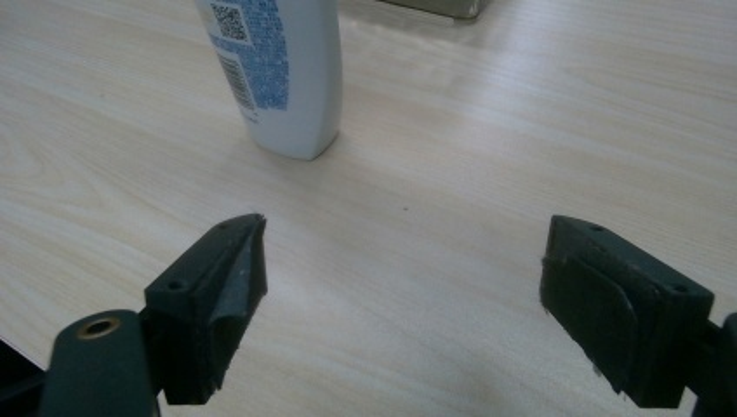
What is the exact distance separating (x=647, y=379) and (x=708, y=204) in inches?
5.69

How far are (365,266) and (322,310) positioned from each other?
25 millimetres

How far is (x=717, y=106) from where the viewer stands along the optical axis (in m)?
0.20

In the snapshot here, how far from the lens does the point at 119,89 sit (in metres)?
0.23

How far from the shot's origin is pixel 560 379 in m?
0.13

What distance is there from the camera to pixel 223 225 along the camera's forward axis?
0.09 m

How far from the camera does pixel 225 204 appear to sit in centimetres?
17.8

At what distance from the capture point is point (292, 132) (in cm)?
17.5

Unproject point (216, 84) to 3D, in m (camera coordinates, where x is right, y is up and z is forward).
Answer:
(-0.093, 0.076, 0.231)

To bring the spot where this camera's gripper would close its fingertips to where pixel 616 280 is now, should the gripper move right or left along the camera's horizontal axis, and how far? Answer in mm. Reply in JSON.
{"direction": "right", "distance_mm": 40}

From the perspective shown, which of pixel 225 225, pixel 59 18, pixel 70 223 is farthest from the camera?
pixel 59 18

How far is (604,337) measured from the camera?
0.08 meters

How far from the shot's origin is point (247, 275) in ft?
0.28

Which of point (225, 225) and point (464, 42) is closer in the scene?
point (225, 225)

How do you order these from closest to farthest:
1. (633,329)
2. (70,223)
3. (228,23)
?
(633,329)
(228,23)
(70,223)

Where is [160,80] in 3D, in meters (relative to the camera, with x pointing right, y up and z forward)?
(-0.130, 0.080, 0.236)

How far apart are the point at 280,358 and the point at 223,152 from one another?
113 mm

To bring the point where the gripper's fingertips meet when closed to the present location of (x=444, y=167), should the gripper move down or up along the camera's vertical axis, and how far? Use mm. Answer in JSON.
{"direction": "up", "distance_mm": 26}

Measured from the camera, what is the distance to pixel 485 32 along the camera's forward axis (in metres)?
0.25

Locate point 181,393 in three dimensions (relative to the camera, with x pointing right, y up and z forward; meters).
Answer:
(-0.033, -0.033, 0.067)

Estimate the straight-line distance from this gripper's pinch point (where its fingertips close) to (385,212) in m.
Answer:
0.06

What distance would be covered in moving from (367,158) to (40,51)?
10.04 inches

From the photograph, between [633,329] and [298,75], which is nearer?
[633,329]

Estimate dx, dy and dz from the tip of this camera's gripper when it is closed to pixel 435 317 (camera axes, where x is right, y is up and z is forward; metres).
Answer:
(0.017, -0.035, 0.030)

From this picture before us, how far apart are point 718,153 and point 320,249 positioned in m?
0.20

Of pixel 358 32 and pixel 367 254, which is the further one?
pixel 358 32

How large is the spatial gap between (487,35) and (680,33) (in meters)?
0.12
